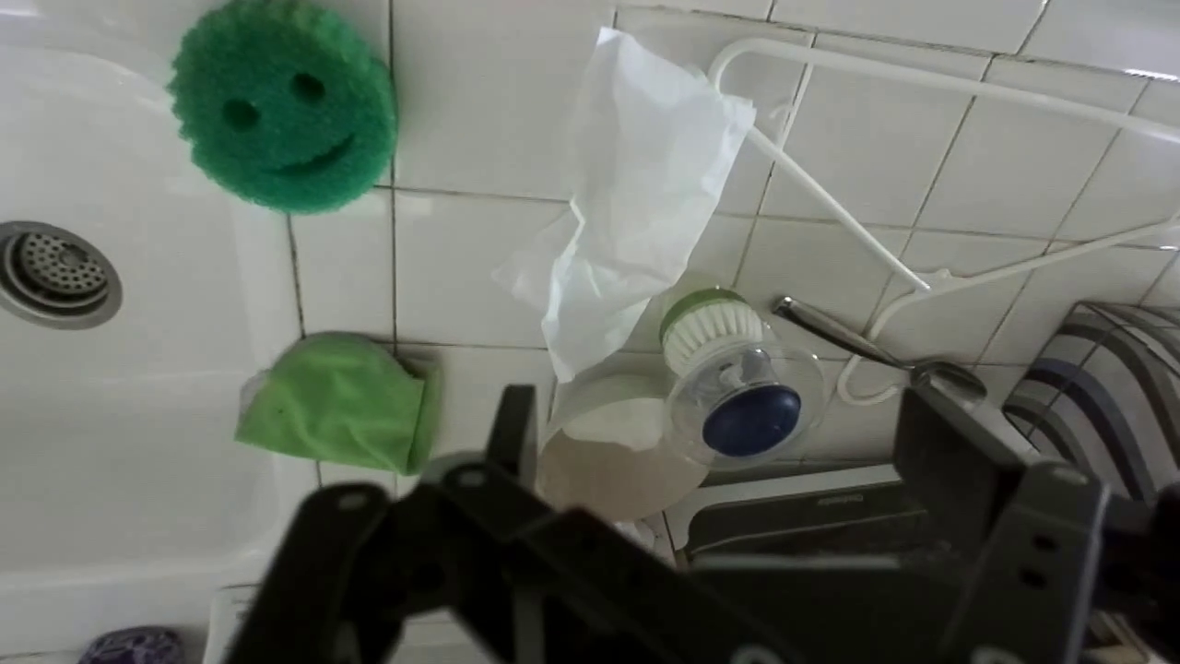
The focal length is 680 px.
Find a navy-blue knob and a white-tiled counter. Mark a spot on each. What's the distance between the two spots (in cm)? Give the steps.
Navy-blue knob: pixel (751, 420), depth ~ 37.3 cm
White-tiled counter: pixel (470, 268), depth ~ 42.5 cm
Offset across the image ~ 18.7 cm
Depth offset = 42.5 - 37.3 = 5.2 cm
Total distance = sqrt(offset across the image**2 + depth offset**2) = sqrt(18.7**2 + 5.2**2) = 19.4 cm
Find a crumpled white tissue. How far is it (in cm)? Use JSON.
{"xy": [636, 204], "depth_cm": 39.1}
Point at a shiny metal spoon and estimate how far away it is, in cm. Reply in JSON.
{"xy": [843, 336], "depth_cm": 49.0}
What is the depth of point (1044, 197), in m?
0.451
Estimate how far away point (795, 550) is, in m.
0.533
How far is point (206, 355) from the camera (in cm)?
65.7
